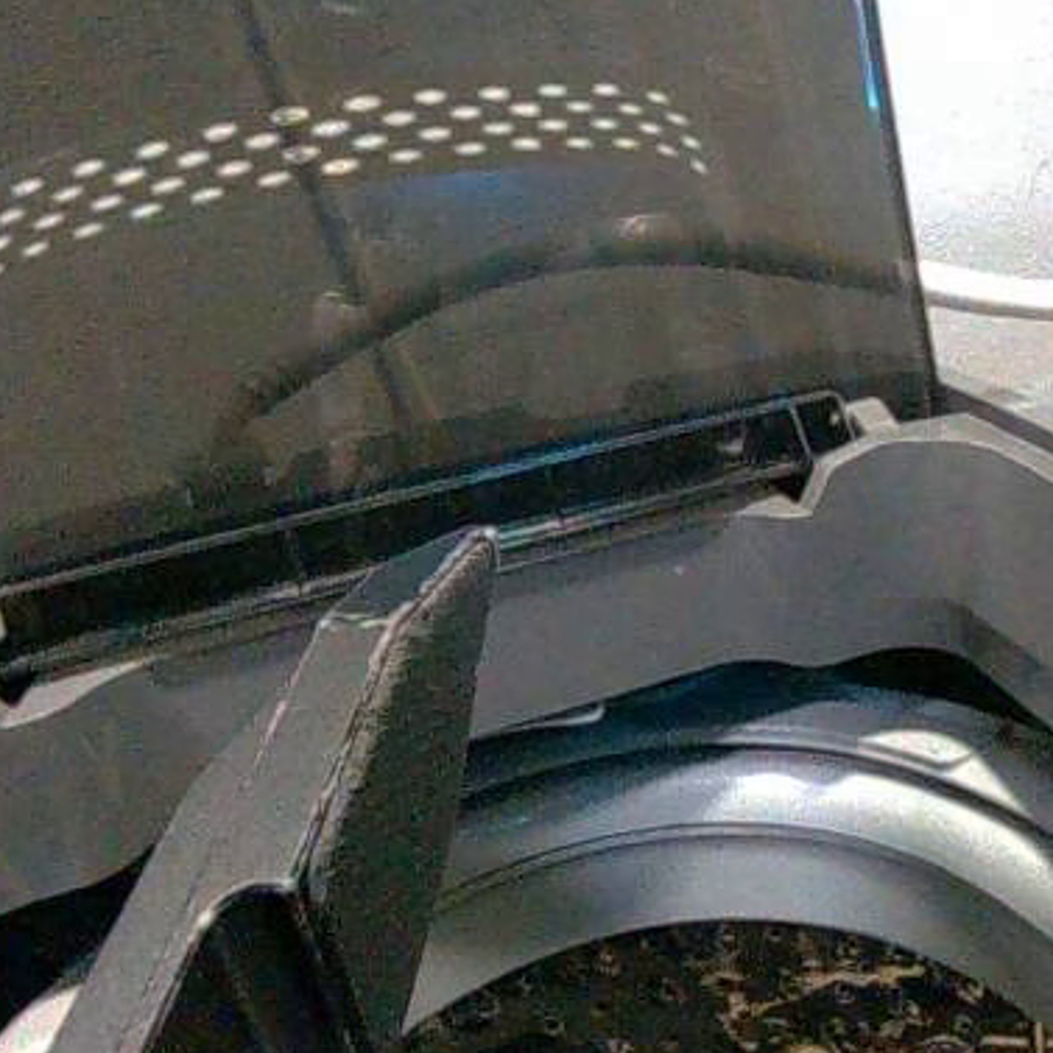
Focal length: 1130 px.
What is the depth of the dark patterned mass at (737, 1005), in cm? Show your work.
Actual span ≈ 24.7 cm
Edges: (453, 1005), (1012, 1005)
Span in pixels = 1012 − 453 = 559 px
Distance from the camera = focal length × actual span ÷ span in pixels = 1130 × 24.7 ÷ 559 = 49.9 cm
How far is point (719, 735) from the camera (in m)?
0.49
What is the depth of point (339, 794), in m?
0.07
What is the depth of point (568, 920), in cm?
51.6
